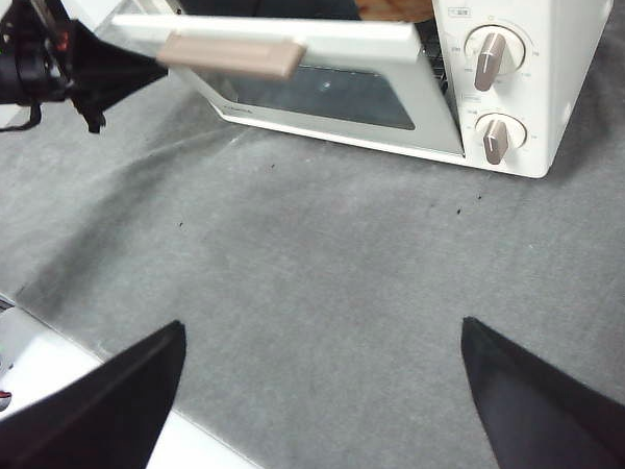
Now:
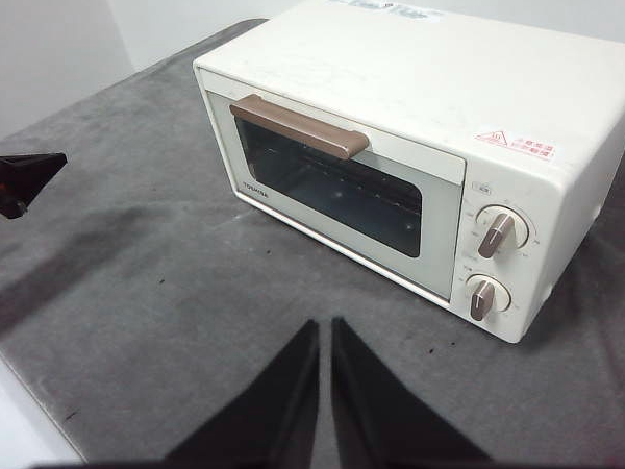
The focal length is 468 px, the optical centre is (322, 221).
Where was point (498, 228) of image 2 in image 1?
[488, 51]
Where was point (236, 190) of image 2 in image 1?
[223, 114]
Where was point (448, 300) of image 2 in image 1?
[463, 155]
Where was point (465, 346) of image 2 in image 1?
[492, 197]
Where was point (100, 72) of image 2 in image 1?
hidden
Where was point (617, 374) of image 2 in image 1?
out of view
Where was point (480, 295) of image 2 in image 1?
[492, 136]
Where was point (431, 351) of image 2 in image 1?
[459, 212]
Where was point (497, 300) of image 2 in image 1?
[512, 137]
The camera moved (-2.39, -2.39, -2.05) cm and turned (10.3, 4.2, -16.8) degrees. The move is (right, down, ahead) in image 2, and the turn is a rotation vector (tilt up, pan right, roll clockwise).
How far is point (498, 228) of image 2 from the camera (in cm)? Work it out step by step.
Match in image 1: (488, 51)
Lens distortion: small
Corrected for the turn = (488, 51) rotated by (-10.3, -4.2, 16.8) degrees = (473, 189)
Disparity in y = 189 − 228 = -39 px
Pixels from centre = 189 − 221 = -32 px
Depth = (focal length × move down − pixels from centre × move ahead) ÷ disparity = (468 × (-2.39) − (-32) × (-2.05)) ÷ (-39) = (-1118.52 − 65.6) ÷ (-39) = -1184.12 ÷ (-39) = 30.4 cm
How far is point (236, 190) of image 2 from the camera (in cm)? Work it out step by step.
Match in image 1: (223, 114)
Lens distortion: small
Corrected for the turn = (223, 114) rotated by (-10.3, -4.2, 16.8) degrees = (213, 169)
Disparity in x = 213 − 236 = -23 px
Pixels from centre = 213 − 322 = -109 px
Depth = (focal length × move right − pixels from centre × move ahead) ÷ disparity = (468 × (-2.39) − (-109) × (-2.05)) ÷ (-23) = (-1118.52 − 223.45) ÷ (-23) = -1341.97 ÷ (-23) = 58.3 cm
